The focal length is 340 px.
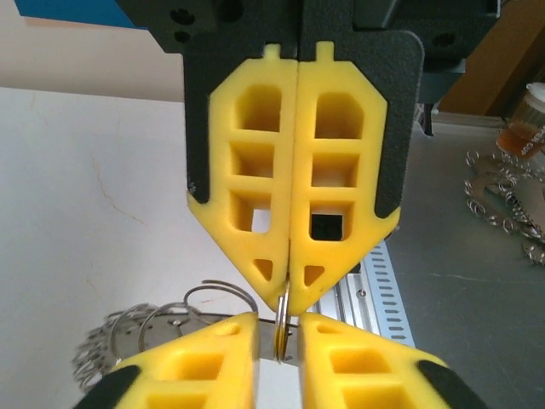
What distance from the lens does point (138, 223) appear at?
0.469 metres

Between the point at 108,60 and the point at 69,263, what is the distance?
42.5cm

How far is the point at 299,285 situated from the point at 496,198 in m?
0.631

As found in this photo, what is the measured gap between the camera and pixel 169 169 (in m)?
0.549

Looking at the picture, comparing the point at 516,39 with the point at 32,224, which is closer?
the point at 32,224

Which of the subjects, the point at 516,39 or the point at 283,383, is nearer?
the point at 283,383

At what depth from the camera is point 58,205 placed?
1.560 ft

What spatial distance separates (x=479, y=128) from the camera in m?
0.738

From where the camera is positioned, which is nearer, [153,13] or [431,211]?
[153,13]

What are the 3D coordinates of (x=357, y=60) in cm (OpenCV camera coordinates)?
(1.8, -3.0, 7.0)

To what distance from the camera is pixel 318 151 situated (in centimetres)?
7.5

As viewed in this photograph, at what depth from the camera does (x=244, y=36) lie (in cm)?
7.4

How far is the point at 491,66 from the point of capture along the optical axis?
87.7 cm

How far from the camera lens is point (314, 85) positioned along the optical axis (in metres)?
0.072

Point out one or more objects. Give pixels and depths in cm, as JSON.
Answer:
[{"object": "small jar", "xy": [530, 119], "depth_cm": 63.0}]

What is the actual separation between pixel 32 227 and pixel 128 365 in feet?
1.577

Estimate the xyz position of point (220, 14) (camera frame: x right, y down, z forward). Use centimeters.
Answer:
(-1.2, -4.4, 7.8)

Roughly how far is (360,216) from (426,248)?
1.544 feet
